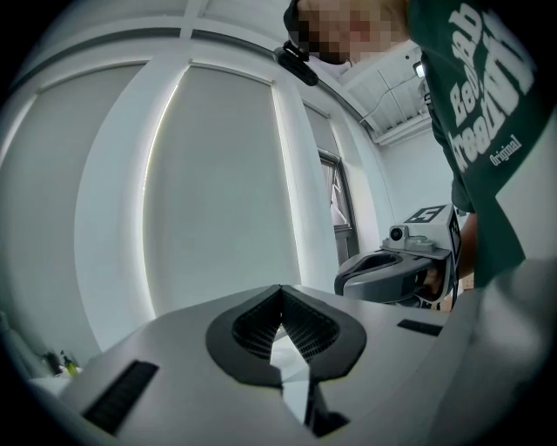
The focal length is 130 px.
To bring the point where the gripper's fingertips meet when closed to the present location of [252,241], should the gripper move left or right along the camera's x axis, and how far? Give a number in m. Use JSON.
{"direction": "left", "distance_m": 0.134}

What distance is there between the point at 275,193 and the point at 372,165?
132.0 cm

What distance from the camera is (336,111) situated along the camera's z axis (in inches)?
46.28

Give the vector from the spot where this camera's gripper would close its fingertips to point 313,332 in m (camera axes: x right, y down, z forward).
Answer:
(0.013, 0.014, -0.044)

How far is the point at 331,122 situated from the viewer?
1262mm

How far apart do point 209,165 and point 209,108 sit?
0.392 m

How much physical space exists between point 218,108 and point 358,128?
166.3cm

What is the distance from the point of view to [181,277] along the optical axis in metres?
0.433

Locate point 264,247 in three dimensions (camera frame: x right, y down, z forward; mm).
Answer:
(-74, 123, 639)

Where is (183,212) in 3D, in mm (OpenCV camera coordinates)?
(-398, -41, 475)

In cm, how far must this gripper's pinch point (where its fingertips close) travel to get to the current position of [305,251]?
62.6

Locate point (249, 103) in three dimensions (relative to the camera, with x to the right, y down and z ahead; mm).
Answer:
(-204, -818, 704)

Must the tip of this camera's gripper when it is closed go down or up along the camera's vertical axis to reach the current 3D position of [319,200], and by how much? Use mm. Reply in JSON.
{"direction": "up", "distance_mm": 165}

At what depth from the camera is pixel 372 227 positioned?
41.65 inches

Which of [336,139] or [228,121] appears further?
[336,139]

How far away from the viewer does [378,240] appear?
1.020 metres

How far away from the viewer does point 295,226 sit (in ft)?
2.467

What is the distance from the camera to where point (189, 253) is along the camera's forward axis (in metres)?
0.466

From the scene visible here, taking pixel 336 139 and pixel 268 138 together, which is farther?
pixel 336 139

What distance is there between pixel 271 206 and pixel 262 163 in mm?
251

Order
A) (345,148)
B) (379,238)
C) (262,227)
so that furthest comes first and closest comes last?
(345,148) > (379,238) > (262,227)

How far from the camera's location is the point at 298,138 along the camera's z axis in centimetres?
69.8

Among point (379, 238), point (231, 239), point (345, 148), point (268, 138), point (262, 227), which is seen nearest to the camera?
point (231, 239)

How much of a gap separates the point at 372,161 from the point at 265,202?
57.24 inches

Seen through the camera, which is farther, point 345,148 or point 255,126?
point 345,148

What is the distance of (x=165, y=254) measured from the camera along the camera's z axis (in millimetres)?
416

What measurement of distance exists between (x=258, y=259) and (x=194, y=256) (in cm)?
28.3
